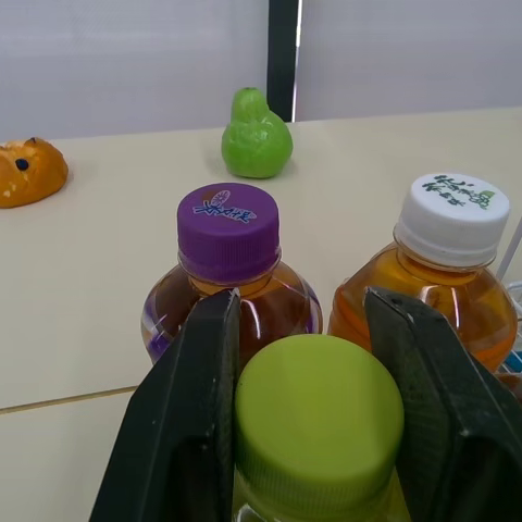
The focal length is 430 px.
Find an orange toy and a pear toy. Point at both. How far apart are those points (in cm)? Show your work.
Orange toy: at (19, 173), depth ≈ 38.7 cm
Pear toy: at (256, 140), depth ≈ 42.2 cm
Difference in the image plane ≈ 21.9 cm
Depth difference = 42.2 - 38.7 = 3.5 cm
Straight-line distance = √(difference in the image plane² + depth difference²) = √(21.9² + 3.5²) = 22.2 cm
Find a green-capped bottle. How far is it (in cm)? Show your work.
Position in the image: (319, 418)
Edges: (237, 427), (402, 427)
Size in pixels = 402 - 237 = 165 px
Real size ≈ 2.8 cm
Distance from the camera = focal length × real size / size in pixels = 430 × 2.8 / 165 = 7.3 cm
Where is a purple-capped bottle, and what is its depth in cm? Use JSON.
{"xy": [227, 233], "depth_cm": 11.2}
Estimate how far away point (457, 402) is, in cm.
6.1
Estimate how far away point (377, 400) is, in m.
0.074
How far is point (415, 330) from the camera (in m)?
0.077
